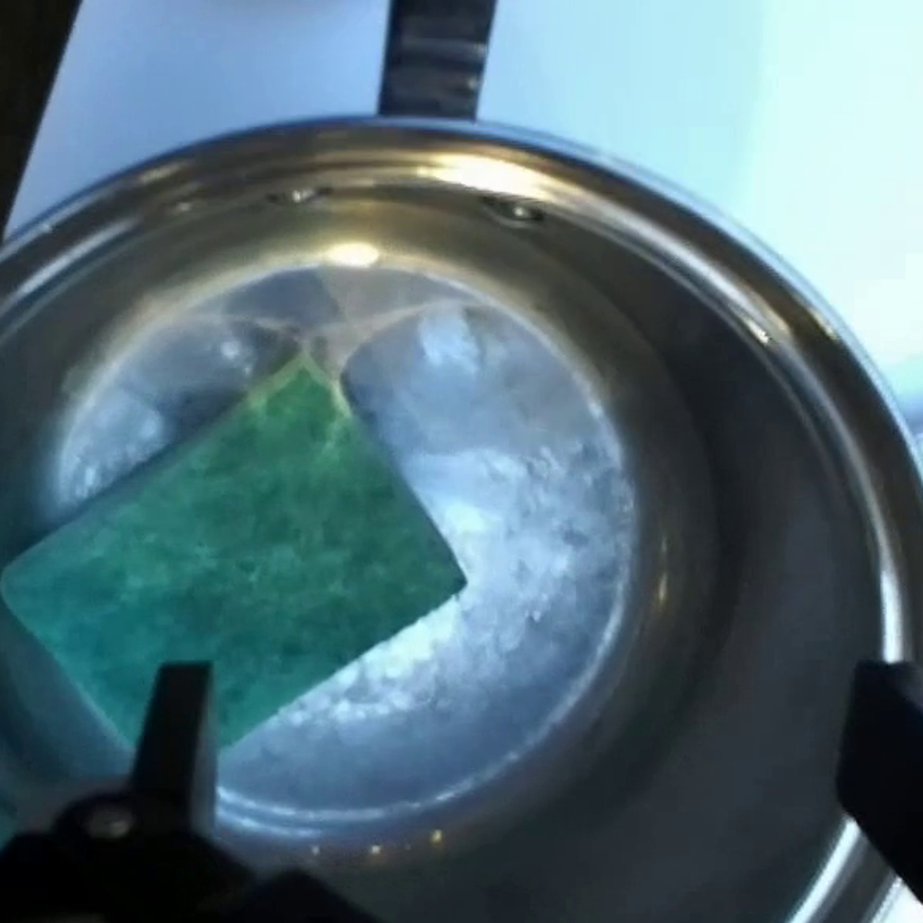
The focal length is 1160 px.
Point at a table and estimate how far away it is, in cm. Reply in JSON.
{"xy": [868, 191], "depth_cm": 25.2}
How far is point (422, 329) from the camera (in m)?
0.254
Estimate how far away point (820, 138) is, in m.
0.249
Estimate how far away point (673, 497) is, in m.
0.253
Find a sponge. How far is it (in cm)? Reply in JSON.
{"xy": [243, 554], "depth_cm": 25.0}
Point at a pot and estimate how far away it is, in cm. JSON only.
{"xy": [757, 509], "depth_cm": 22.4}
